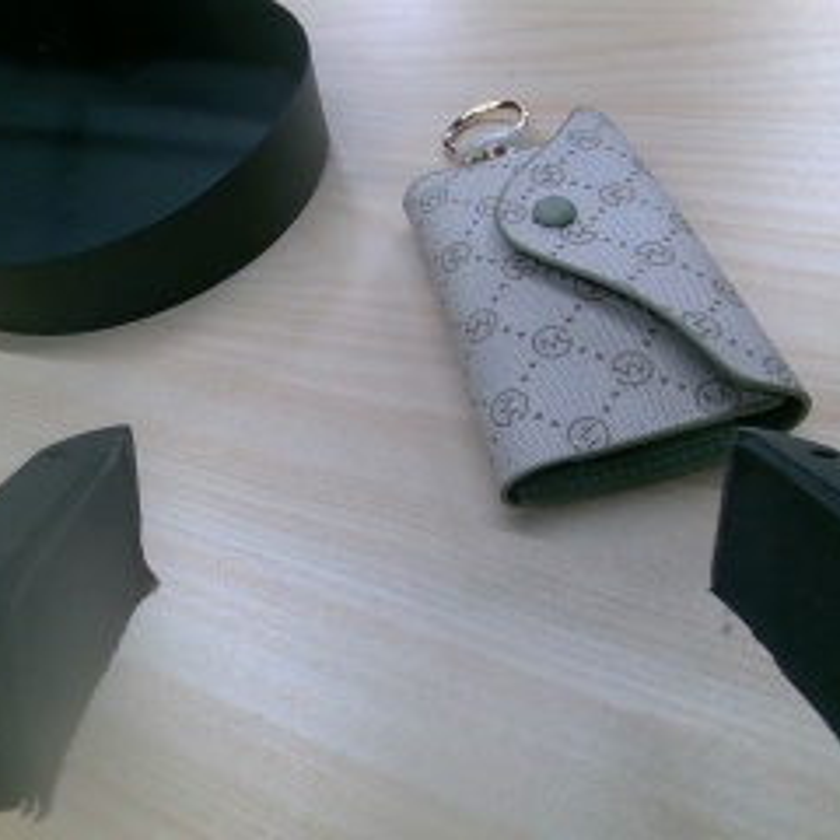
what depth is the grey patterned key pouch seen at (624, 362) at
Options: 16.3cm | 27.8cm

16.3cm

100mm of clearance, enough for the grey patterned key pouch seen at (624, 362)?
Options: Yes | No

Yes

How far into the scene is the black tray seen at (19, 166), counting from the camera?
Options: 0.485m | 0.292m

0.292m

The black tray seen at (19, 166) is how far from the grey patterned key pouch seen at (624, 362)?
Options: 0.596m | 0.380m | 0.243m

0.243m

